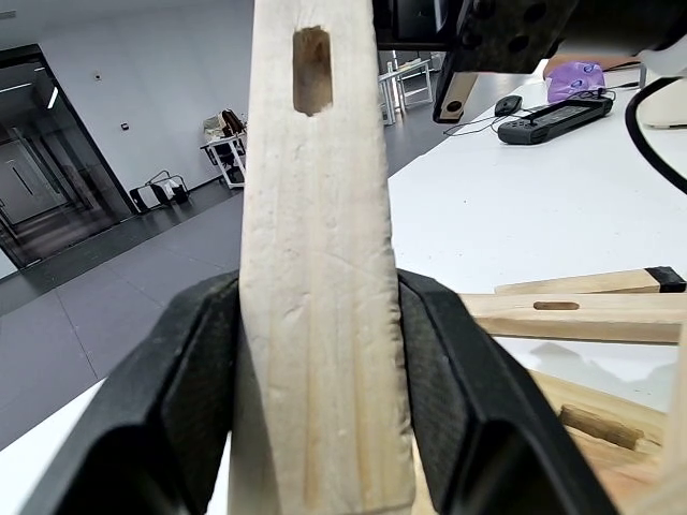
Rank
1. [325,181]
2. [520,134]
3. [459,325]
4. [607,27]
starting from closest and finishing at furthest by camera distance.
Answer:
[459,325], [325,181], [607,27], [520,134]

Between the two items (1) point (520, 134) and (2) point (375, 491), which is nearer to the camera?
(2) point (375, 491)

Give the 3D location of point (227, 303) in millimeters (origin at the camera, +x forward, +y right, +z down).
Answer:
(72, -26, 7)

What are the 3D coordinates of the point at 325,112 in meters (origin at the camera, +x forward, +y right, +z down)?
(0.090, -0.005, -0.044)

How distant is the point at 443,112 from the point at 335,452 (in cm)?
16.8

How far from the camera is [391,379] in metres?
0.072

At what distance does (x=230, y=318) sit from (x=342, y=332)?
0.026 meters

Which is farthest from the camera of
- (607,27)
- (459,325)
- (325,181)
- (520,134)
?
(520,134)

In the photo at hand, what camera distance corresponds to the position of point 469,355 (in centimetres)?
5.7

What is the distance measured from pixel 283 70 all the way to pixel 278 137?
0.022 metres

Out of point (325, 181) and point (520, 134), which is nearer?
point (325, 181)

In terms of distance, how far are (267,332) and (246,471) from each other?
0.095 ft

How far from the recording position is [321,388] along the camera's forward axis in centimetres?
7.1

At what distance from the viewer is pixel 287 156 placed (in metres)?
0.087

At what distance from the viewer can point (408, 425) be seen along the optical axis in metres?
0.070

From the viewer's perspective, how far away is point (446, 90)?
0.492 ft

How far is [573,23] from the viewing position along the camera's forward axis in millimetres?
118

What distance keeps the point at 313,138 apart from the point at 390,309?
0.050 meters

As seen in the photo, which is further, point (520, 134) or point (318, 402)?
point (520, 134)

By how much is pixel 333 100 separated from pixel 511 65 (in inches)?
3.32

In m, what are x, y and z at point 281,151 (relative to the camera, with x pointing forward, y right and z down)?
(0.088, -0.016, -0.033)

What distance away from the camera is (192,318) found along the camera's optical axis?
0.207 feet

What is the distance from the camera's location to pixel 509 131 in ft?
2.314
